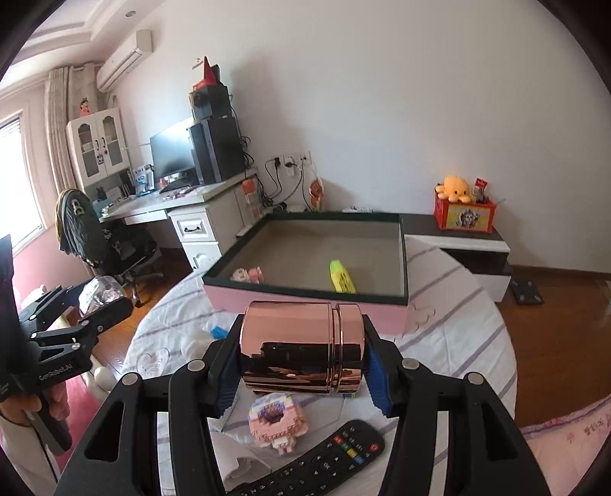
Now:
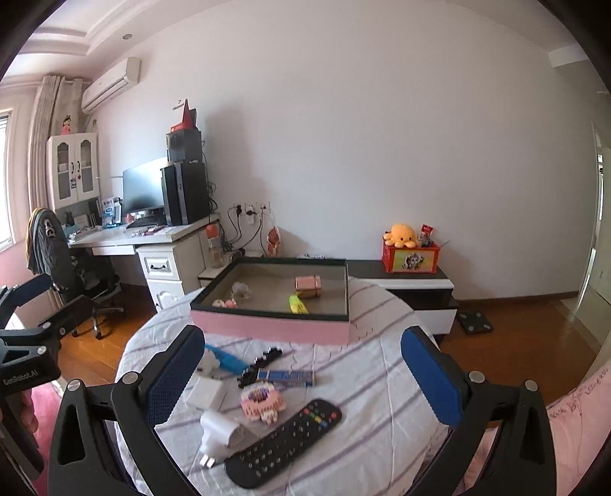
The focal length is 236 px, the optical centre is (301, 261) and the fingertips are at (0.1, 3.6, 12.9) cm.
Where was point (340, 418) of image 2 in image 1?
[382, 451]
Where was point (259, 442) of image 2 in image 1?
[268, 477]
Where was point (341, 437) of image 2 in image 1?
[378, 478]
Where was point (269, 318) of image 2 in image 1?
[303, 297]
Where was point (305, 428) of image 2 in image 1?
[332, 465]
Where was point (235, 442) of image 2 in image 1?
[239, 473]
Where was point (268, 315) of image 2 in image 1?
[301, 294]
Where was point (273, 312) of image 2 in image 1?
[308, 290]
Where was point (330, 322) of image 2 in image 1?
[382, 305]
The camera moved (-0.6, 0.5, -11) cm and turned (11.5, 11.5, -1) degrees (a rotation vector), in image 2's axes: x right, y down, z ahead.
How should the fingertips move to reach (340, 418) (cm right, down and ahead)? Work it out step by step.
Same point in image 1: (382, 451)
Lens distortion: too large to triangulate
Depth by eye: about 23.0 cm
Right of the camera: about 4.6 cm
Down from the camera: about 18.6 cm
Offset = (right, down, depth) - fingertips = (4.6, 18.6, 23.0) - (0.1, 3.6, 12.9) = (4.5, 15.0, 10.1) cm
Between the fingers? no
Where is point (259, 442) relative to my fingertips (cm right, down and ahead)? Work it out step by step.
Same point in image 1: (268, 477)
Lens distortion: too large to triangulate
Depth by eye: about 19.4 cm
Right of the camera: about -4.5 cm
Down from the camera: about 19.5 cm
Offset = (right, down, depth) - fingertips = (-4.5, 19.5, 19.4) - (0.1, 3.6, 12.9) = (-4.6, 15.9, 6.5) cm
Between the fingers? no
